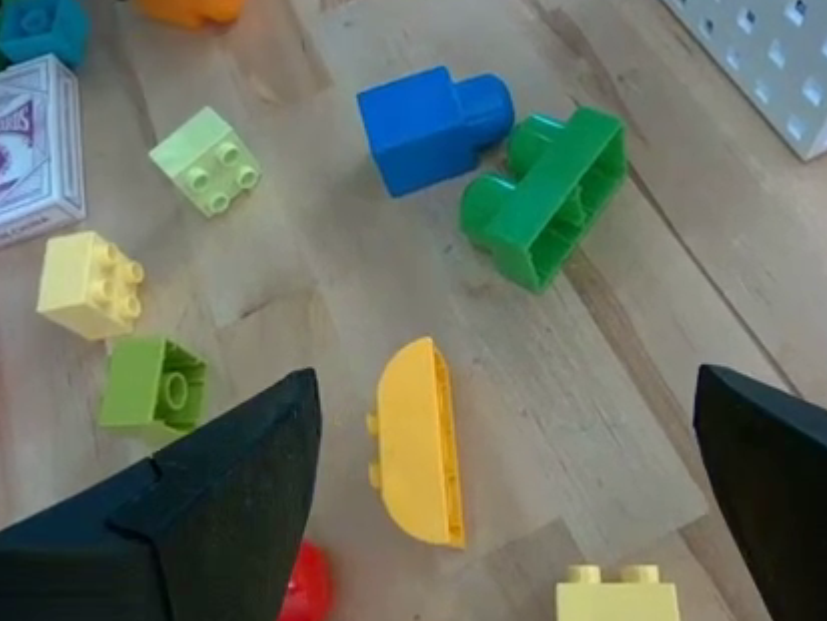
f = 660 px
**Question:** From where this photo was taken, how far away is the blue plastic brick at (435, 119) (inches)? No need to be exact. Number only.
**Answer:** 10

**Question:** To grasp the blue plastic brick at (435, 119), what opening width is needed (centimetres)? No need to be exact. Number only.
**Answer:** 6

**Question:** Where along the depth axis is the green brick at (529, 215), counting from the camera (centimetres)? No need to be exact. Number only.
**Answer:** 22

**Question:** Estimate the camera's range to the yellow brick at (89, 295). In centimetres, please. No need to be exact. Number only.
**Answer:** 24

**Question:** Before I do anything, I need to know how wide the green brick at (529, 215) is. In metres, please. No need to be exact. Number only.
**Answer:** 0.04

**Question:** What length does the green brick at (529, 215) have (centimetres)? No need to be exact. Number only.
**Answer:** 7

